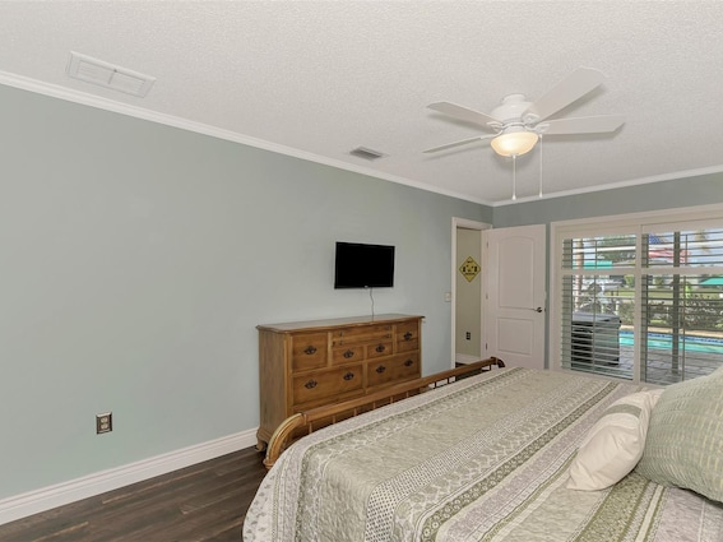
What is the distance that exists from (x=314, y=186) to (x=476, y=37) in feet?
6.77

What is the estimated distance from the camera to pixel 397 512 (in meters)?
1.20

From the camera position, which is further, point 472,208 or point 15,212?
point 472,208

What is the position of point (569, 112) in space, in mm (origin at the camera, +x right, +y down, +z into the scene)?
(1337, -1015, 2431)

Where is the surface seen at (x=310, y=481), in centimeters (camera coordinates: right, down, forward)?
(-19, 81, 150)

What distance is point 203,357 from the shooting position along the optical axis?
2916 millimetres

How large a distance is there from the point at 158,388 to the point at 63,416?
0.51m

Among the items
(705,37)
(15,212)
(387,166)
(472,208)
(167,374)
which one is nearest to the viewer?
(705,37)

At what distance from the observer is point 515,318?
16.5ft

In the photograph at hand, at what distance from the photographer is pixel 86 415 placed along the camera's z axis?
2458 millimetres

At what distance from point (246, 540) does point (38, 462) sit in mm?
1522

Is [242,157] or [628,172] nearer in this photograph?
[242,157]

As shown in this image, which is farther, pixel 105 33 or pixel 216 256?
pixel 216 256

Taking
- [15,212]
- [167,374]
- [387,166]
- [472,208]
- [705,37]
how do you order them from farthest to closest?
1. [472,208]
2. [387,166]
3. [167,374]
4. [15,212]
5. [705,37]

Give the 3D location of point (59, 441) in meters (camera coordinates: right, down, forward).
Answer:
(-1.78, 1.01, 2.37)

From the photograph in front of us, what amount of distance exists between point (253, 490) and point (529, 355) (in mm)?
3718

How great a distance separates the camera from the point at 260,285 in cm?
321

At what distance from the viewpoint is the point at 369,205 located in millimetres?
3979

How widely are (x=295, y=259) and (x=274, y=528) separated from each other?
2175 mm

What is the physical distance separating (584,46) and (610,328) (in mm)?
3554

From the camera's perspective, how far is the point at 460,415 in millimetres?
1956

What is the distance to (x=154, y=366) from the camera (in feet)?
8.87

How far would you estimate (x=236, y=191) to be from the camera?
10.1ft
